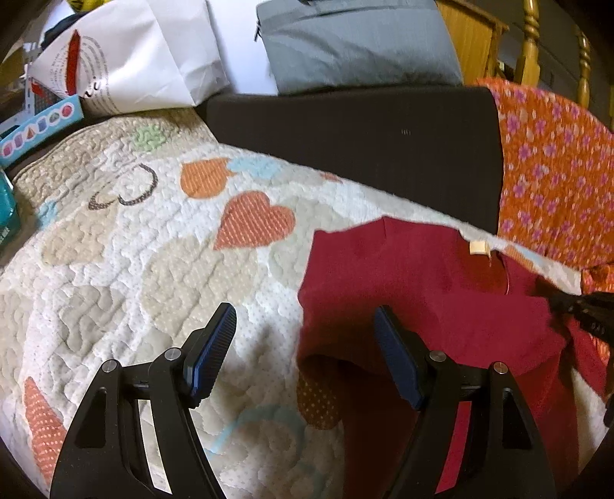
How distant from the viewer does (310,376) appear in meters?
0.150

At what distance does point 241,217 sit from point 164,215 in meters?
0.087

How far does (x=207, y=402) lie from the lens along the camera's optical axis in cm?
12.1

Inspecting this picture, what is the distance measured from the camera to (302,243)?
0.768 ft

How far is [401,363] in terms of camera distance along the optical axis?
7.7cm

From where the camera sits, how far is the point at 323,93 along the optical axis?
328 mm

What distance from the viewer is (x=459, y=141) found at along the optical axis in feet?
0.955

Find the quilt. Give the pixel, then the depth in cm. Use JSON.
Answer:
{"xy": [134, 249], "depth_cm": 18.7}

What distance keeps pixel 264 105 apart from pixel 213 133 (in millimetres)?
118

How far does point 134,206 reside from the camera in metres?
0.223

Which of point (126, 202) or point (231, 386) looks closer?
point (231, 386)

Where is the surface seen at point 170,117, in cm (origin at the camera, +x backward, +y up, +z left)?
(-36.9, 27.5, 26.7)

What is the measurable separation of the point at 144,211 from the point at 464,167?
466 millimetres

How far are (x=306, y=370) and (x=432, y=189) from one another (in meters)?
0.351

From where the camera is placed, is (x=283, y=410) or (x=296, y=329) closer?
(x=283, y=410)

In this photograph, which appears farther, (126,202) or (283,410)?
(126,202)

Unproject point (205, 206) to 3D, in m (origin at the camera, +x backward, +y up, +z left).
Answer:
(-0.246, 0.053, 0.108)

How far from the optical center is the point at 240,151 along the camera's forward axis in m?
0.369
